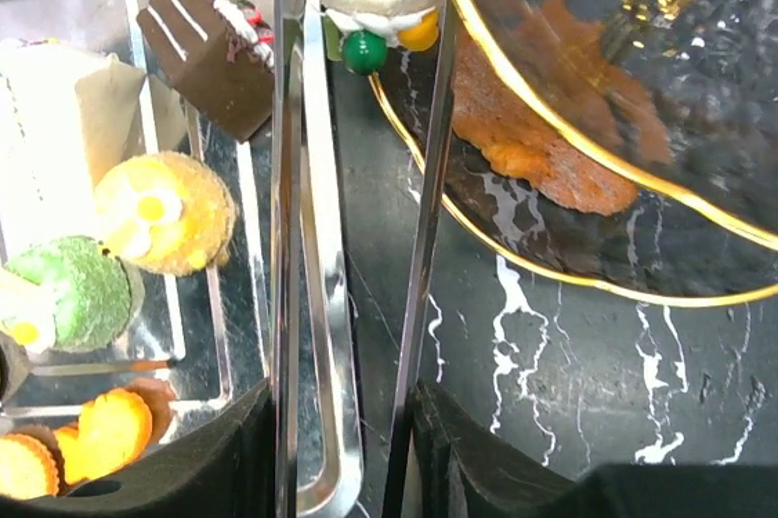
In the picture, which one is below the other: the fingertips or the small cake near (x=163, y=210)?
the fingertips
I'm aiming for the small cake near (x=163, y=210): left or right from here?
left
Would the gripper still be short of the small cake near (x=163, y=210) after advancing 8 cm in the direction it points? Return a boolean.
true
